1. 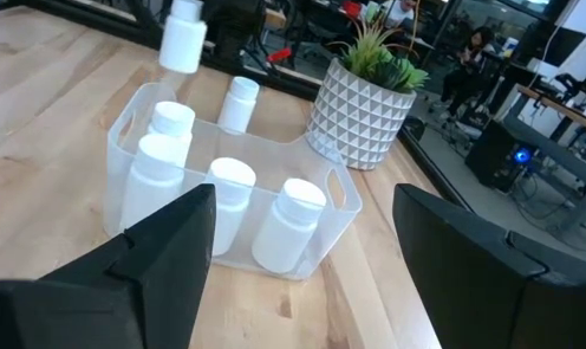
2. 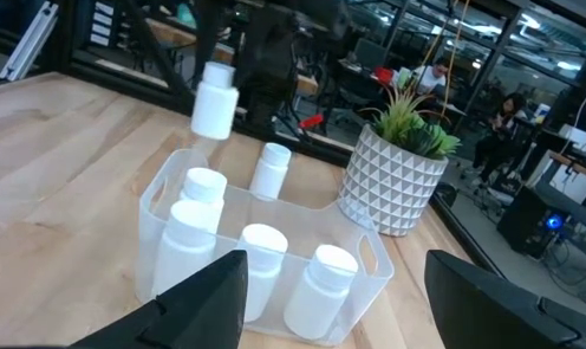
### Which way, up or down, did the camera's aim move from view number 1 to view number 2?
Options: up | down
up

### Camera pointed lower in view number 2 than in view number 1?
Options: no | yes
no

